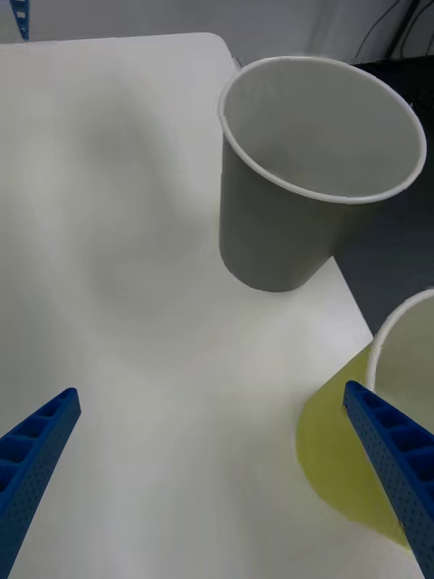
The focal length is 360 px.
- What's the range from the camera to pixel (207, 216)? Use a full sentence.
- The estimated depth of pixel (207, 216) from the camera is 22.3in.
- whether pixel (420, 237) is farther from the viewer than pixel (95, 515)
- yes
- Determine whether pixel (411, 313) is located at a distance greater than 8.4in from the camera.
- yes
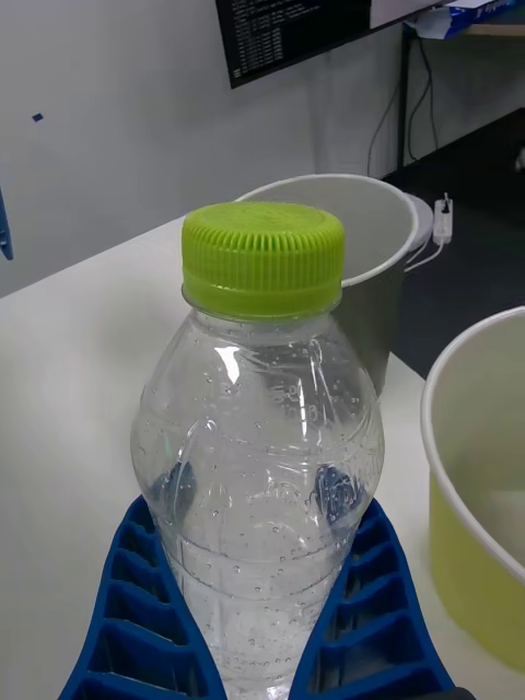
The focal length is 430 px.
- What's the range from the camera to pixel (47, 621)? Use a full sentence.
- The estimated depth of pixel (47, 621) from the camera is 16.5in.
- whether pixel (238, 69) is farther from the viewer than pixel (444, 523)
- yes
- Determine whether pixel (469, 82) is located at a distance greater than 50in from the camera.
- yes
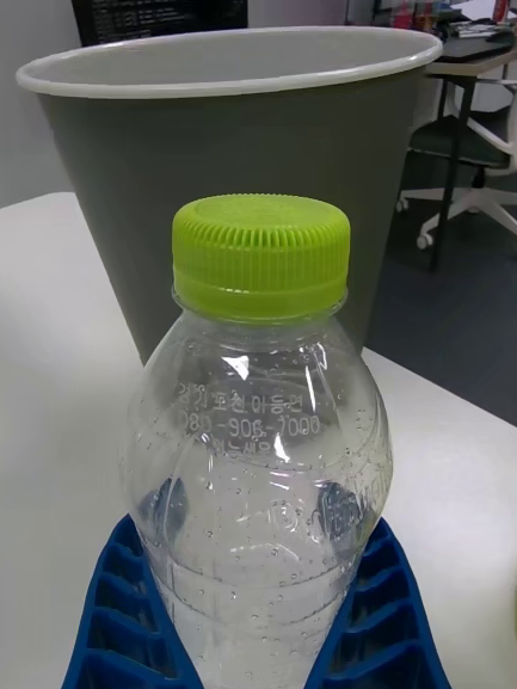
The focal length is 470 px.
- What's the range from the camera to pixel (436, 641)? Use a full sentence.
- The estimated depth of pixel (436, 641) from the camera is 8.9in.
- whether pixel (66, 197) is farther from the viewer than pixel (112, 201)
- yes
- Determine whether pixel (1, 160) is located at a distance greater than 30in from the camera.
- yes
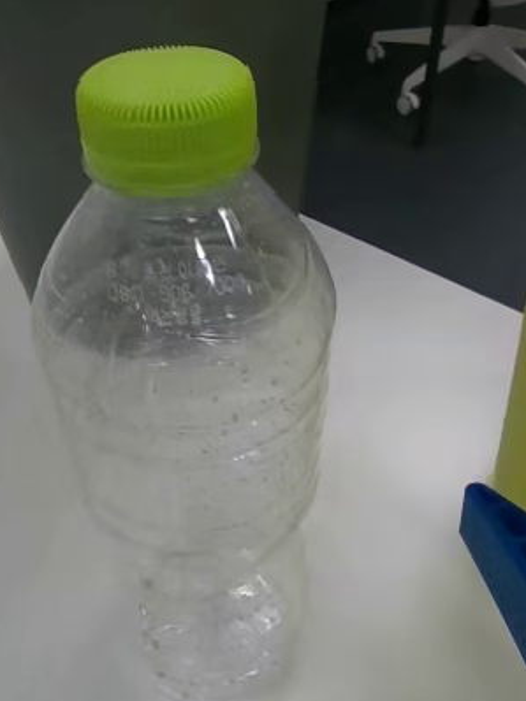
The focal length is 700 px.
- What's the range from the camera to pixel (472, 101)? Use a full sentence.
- The estimated depth of pixel (472, 101) from the camera is 86.0in.
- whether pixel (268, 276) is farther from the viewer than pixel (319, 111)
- no
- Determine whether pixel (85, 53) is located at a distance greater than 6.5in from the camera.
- yes
